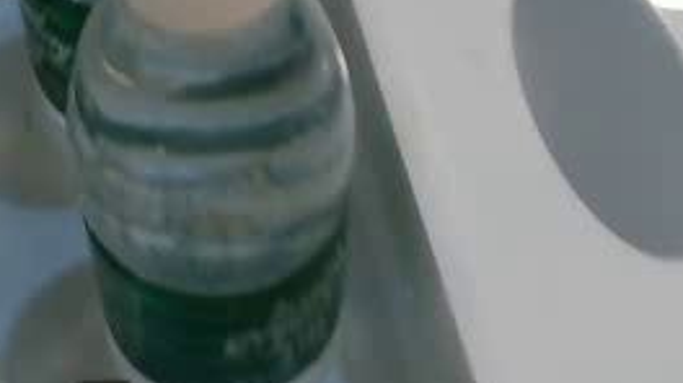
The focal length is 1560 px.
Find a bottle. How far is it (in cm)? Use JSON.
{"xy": [213, 99], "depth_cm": 28.6}
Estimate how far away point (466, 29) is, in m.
0.385
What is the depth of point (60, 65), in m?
0.401
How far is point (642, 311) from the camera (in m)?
0.346
